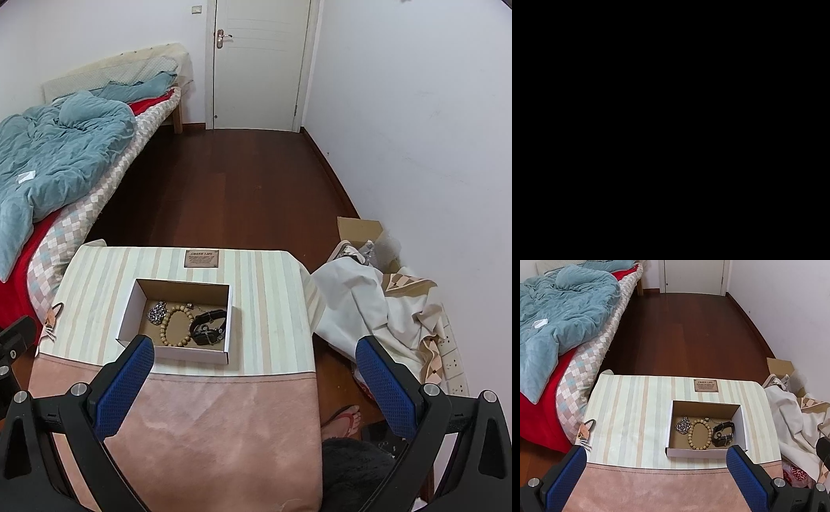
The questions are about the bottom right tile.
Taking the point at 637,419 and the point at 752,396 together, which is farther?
the point at 752,396

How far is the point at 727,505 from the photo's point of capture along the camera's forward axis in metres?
0.312

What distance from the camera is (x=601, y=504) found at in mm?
295

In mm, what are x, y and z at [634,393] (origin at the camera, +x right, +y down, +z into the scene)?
(-121, 21, 503)

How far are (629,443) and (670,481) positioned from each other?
142 millimetres

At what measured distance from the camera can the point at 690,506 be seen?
31.2 centimetres

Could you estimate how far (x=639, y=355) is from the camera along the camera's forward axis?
1.269m

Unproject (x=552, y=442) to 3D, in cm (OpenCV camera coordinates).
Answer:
(-47.2, 21.6, 51.1)

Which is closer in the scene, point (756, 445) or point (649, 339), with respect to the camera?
point (756, 445)

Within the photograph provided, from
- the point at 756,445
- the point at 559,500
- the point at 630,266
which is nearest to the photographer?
the point at 559,500

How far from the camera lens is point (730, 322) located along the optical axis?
1.689m

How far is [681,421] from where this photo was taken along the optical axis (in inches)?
17.46

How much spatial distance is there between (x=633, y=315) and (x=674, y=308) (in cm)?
47.7

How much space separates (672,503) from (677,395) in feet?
0.992

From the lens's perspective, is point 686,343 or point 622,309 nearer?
point 622,309

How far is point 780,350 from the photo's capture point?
1153 millimetres

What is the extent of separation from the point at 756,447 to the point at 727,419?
0.118 meters

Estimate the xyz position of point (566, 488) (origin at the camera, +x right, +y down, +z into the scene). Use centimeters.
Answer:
(-5.7, 5.5, 6.5)

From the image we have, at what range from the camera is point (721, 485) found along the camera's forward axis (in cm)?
34.4

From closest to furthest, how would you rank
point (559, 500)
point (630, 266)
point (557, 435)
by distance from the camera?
point (559, 500)
point (557, 435)
point (630, 266)

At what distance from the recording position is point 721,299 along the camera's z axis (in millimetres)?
2115

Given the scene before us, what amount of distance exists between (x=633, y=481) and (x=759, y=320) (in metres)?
1.666

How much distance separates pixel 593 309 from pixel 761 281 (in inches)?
57.57
